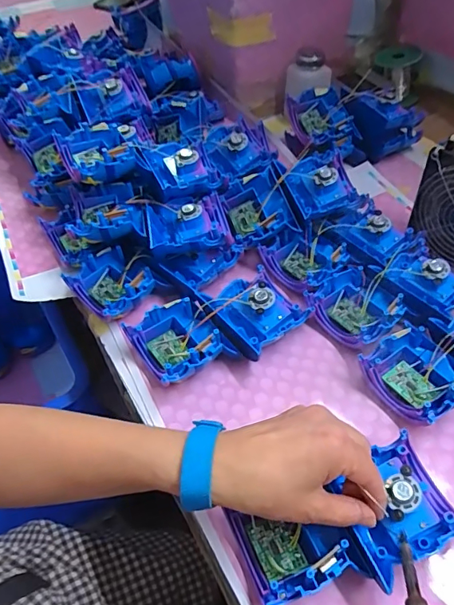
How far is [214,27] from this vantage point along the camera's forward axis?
0.673m

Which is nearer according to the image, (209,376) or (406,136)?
(209,376)

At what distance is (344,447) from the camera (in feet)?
0.901

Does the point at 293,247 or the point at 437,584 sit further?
the point at 293,247

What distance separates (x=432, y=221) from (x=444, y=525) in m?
0.322

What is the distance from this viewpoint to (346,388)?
16.81 inches

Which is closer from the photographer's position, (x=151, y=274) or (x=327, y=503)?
(x=327, y=503)

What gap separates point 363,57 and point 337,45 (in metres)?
0.052

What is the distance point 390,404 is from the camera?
1.299 ft

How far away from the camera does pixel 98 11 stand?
3.614ft

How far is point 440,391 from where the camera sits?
15.09 inches

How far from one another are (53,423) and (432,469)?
0.975 feet

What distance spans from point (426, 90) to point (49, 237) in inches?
24.11

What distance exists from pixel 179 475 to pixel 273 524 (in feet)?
0.332

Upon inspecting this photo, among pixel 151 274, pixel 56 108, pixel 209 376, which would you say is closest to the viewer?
pixel 209 376

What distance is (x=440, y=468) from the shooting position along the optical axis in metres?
0.367

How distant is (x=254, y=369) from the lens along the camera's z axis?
44.3 cm

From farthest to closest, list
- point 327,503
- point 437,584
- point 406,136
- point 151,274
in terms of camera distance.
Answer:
point 406,136, point 151,274, point 437,584, point 327,503

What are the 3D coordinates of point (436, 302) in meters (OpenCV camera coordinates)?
(0.208, 0.000, 0.450)

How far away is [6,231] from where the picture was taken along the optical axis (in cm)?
59.2

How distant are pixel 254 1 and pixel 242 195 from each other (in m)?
0.318

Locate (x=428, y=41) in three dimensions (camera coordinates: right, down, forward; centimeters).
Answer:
(32.2, -41.4, 74.6)

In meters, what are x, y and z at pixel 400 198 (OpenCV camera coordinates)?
(0.226, -0.135, 0.599)
